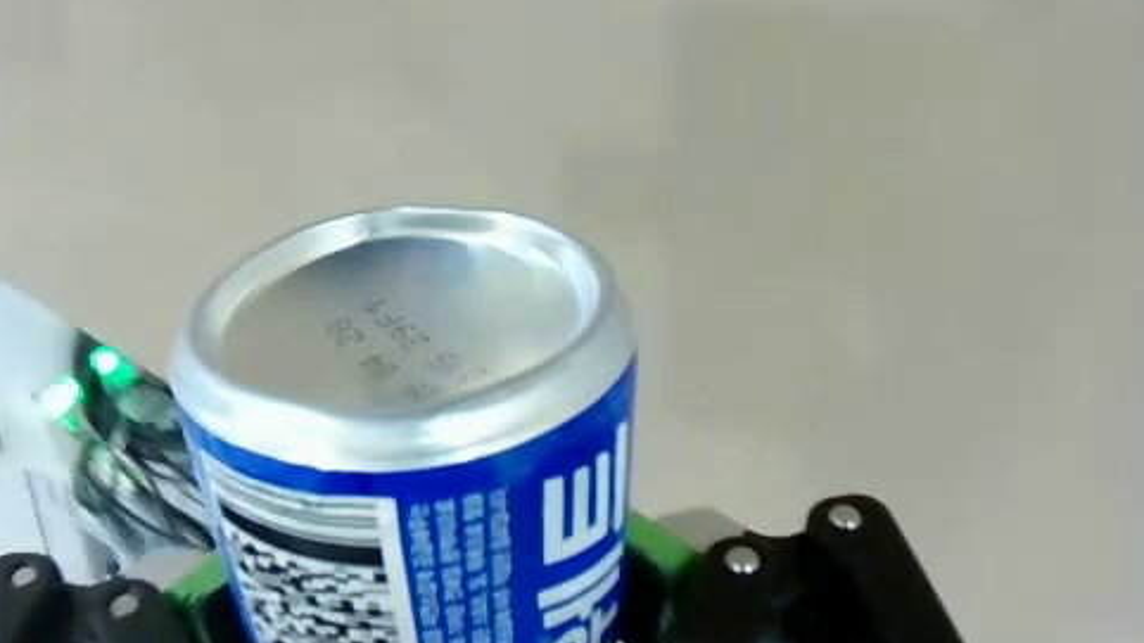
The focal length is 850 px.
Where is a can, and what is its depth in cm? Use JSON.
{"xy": [404, 380], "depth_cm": 8.8}
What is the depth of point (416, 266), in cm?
10.6
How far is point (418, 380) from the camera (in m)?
0.088
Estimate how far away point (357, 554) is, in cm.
8.6
